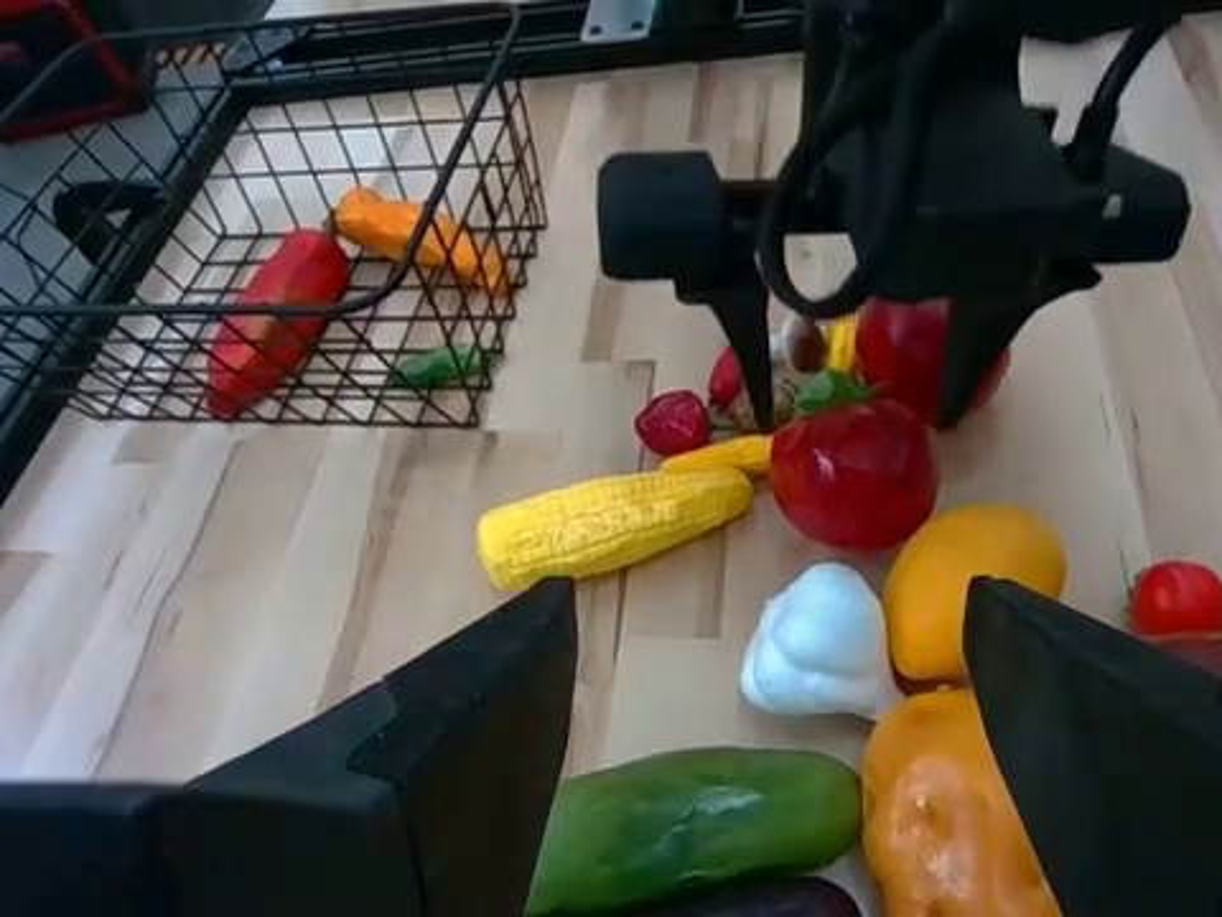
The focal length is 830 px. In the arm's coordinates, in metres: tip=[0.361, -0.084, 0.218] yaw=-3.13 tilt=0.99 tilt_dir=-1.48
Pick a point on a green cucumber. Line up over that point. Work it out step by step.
Green cucumber: at (701, 816)
Where the gripper would land: (803, 881)
Offset right in the image ≈ -0.032 m
Offset up in the image ≈ 0.018 m
Image right, in the arm's axes = (cos(yaw), sin(yaw)) = (cos(-3.13), sin(-3.13)) = (-1.000, -0.012)
Image up, in the arm's axes = (-sin(yaw), cos(yaw)) = (0.012, -1.000)
Move = offset right · image right + offset up · image up = -0.032 · (-1.000, -0.012) + 0.018 · (0.012, -1.000) = (0.032, -0.018) m
Target = tip + move = (0.361, -0.084) + (0.032, -0.018) = (0.393, -0.102) m
Length of the move = √(0.032² + (-0.018)²) = 0.037 m
Lined up already (within 0.02 m)? 0.037 ≥ 0.02, so no
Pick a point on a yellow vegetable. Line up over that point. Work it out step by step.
Yellow vegetable: at (594, 526)
Where the gripper would land: (803, 881)
Offset right in the image ≈ -0.077 m
Offset up in the image ≈ 0.136 m
Image right, in the arm's axes = (cos(yaw), sin(yaw)) = (cos(-3.13), sin(-3.13)) = (-1.000, -0.012)
Image up, in the arm's axes = (-sin(yaw), cos(yaw)) = (0.012, -1.000)
Move = offset right · image right + offset up · image up = -0.077 · (-1.000, -0.012) + 0.136 · (0.012, -1.000) = (0.079, -0.135) m
Target = tip + move = (0.361, -0.084) + (0.079, -0.135) = (0.440, -0.219) m
Length of the move = √(0.079² + (-0.135)²) = 0.156 m
Lined up already (within 0.02 m)? 0.156 ≥ 0.02, so no
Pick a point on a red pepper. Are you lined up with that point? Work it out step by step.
Red pepper: at (673, 421)
Where the gripper would land: (803, 881)
Offset right in the image ≈ -0.046 m
Offset up in the image ≈ 0.196 m
Image right, in the arm's axes = (cos(yaw), sin(yaw)) = (cos(-3.13), sin(-3.13)) = (-1.000, -0.012)
Image up, in the arm's axes = (-sin(yaw), cos(yaw)) = (0.012, -1.000)
Move = offset right · image right + offset up · image up = -0.046 · (-1.000, -0.012) + 0.196 · (0.012, -1.000) = (0.048, -0.195) m
Target = tip + move = (0.361, -0.084) + (0.048, -0.195) = (0.409, -0.279) m
Length of the move = √(0.048² + (-0.195)²) = 0.201 m
Lined up (within 0.02 m)? 0.201 ≥ 0.02, so no
